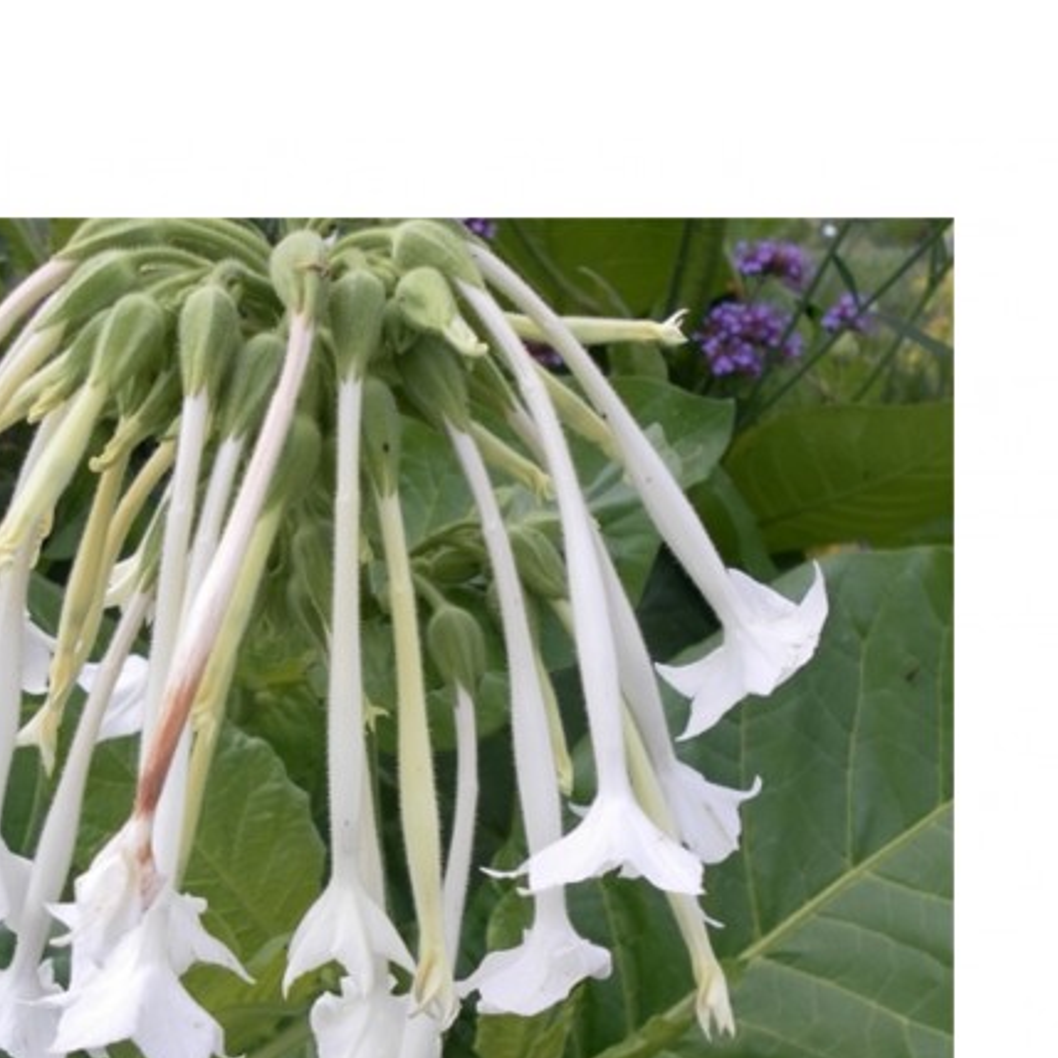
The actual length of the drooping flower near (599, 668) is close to 8.2 cm.
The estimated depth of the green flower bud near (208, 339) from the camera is 36.4 cm.
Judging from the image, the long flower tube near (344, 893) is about 8.4 cm long.
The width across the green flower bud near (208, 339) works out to 0.8 cm.
